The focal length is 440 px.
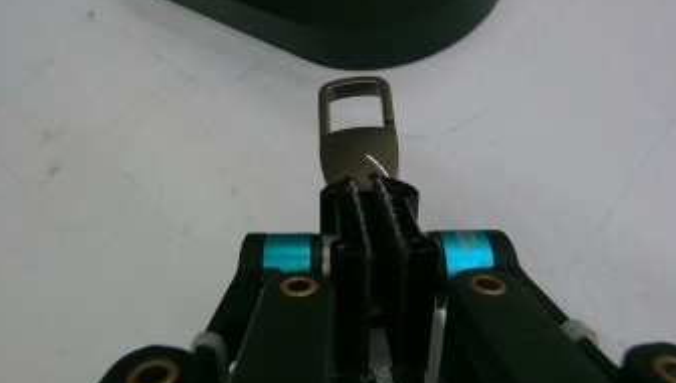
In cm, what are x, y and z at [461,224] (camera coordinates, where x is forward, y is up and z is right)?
(19.6, -1.5, 5.5)

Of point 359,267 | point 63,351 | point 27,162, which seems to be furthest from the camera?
point 27,162

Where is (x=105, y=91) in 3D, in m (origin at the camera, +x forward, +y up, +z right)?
(0.286, 0.067, -0.155)

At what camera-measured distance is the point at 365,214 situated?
0.329 ft

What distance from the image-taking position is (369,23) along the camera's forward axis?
26.2cm

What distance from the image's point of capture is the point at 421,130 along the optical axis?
0.223m

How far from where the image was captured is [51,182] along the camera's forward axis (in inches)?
10.13

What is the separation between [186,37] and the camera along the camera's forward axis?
0.967 feet

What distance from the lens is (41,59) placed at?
319 mm

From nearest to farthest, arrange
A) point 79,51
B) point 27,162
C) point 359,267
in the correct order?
point 359,267 < point 27,162 < point 79,51

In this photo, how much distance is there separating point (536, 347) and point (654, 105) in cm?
19.8

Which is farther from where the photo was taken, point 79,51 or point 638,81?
point 79,51

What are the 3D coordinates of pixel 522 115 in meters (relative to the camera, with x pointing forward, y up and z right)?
(0.216, 0.037, 0.089)

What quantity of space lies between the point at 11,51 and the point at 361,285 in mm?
385

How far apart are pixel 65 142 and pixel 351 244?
258mm

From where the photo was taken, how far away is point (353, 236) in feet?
0.300

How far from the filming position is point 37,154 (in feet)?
0.891

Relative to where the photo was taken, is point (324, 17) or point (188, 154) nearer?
point (188, 154)

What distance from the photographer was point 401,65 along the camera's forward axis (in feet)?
0.801

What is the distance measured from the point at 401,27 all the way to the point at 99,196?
0.190 m

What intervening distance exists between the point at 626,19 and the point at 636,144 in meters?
0.076

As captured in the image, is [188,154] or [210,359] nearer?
[210,359]

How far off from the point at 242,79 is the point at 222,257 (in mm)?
113
